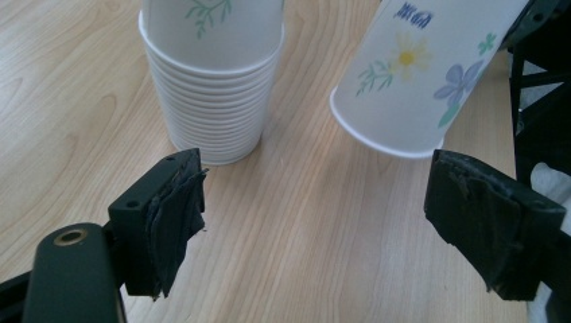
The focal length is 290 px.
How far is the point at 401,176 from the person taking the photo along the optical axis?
0.24 meters

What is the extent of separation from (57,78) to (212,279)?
0.642 ft

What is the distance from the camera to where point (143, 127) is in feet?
0.72

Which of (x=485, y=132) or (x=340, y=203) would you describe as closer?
(x=340, y=203)

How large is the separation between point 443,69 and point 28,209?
0.800 ft

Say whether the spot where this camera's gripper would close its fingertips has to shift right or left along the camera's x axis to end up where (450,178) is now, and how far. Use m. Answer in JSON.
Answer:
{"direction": "right", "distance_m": 0.035}

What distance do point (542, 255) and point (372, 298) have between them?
0.486 ft

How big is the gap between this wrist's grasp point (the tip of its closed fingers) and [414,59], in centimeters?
7.2

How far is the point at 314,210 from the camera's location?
214mm

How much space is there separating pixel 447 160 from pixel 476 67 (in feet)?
0.24

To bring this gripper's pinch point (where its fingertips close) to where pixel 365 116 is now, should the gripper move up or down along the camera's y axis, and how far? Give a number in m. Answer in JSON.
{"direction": "up", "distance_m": 0.030}

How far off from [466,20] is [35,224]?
0.817 ft

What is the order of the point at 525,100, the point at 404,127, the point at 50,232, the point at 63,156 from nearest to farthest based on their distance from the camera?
1. the point at 404,127
2. the point at 50,232
3. the point at 63,156
4. the point at 525,100

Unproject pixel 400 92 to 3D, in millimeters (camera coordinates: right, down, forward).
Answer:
(55, -33, 138)

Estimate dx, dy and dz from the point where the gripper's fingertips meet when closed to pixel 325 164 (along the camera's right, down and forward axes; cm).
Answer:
(2.2, -0.4, 12.2)

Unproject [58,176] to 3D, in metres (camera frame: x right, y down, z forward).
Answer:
(-0.149, 0.011, 0.191)

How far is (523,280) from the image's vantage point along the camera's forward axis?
6.5cm

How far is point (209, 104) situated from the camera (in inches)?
6.02

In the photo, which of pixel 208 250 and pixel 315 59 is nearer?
pixel 208 250

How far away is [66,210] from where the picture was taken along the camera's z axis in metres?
0.18

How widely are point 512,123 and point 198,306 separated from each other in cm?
37.7

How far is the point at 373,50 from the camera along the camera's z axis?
5.52 inches

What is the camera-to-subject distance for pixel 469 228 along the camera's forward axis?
7.6 centimetres

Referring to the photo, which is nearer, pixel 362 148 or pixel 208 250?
pixel 208 250

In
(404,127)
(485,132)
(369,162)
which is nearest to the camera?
(404,127)

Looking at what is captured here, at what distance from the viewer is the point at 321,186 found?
0.738 feet

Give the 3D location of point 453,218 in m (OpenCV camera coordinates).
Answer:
(0.047, 0.016, 0.080)
